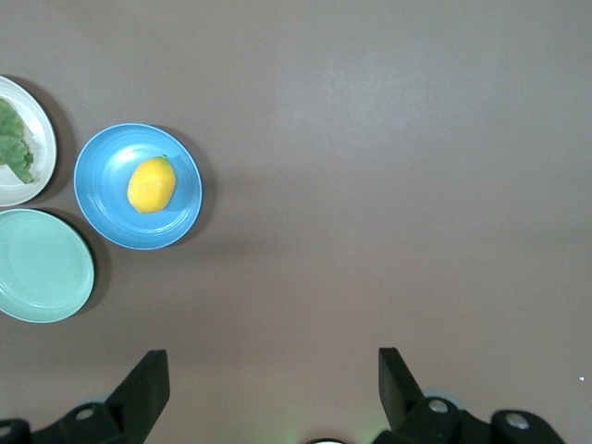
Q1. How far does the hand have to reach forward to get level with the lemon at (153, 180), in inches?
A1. 14.3 inches

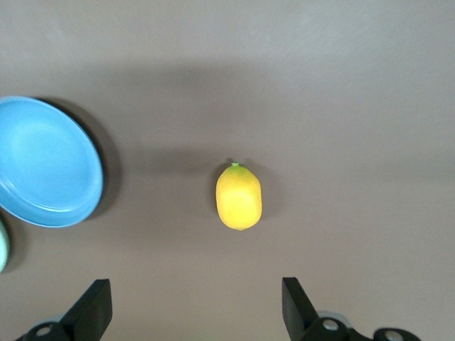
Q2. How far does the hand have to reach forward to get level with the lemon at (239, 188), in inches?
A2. 8.1 inches

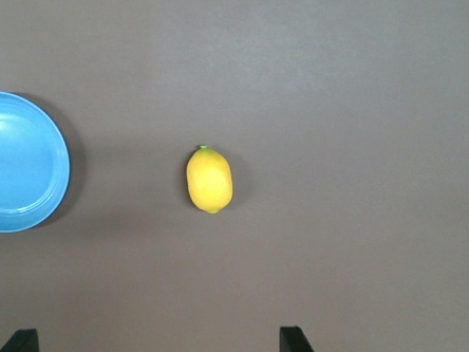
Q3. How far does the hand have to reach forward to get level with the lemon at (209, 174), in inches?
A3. 14.7 inches

